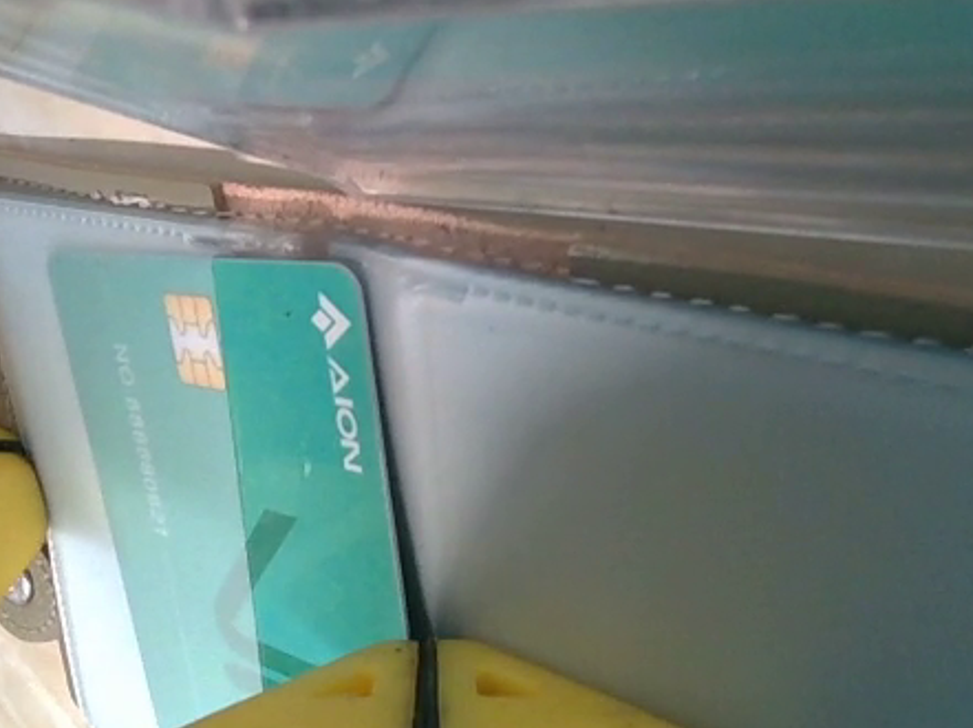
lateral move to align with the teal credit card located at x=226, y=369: Left: 23 millimeters.
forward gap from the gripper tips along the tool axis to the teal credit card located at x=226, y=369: 18 millimeters.
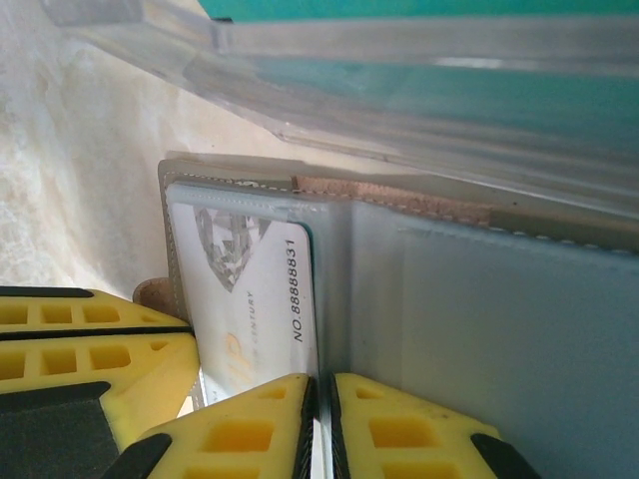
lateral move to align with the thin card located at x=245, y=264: Left: 19 millimeters.
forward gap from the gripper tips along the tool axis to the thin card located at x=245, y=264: 15 millimeters.
